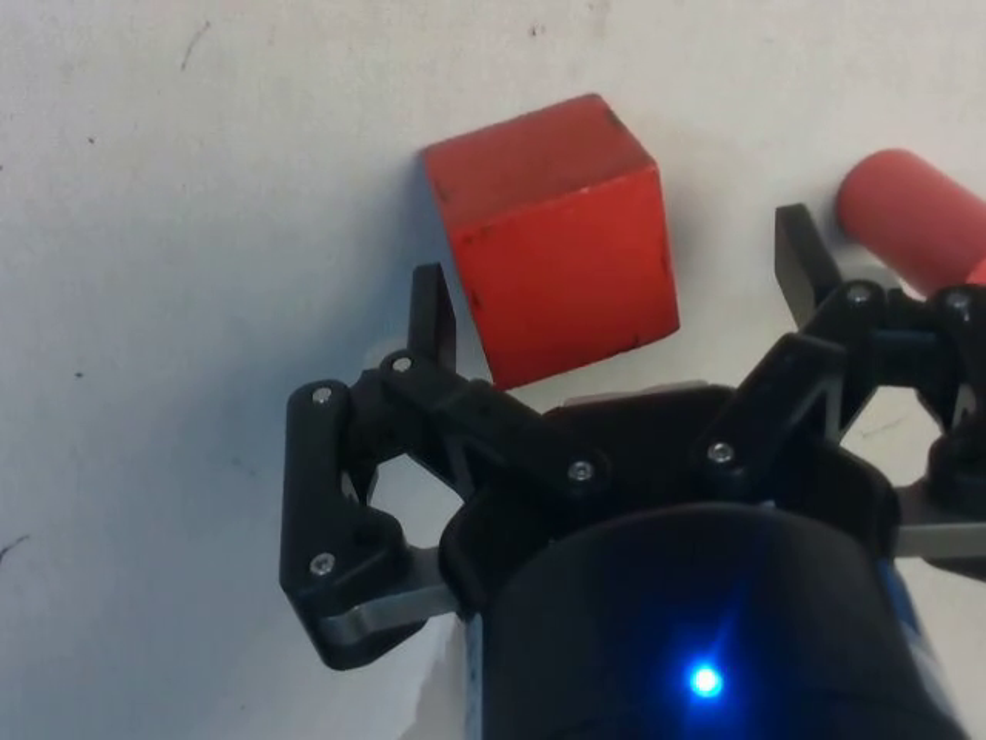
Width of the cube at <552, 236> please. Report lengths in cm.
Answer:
4.9 centimeters
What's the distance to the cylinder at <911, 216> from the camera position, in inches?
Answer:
9.9 inches
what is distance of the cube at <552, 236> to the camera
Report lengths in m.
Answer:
0.212 meters
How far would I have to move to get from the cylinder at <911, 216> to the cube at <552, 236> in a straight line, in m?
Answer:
0.105 meters
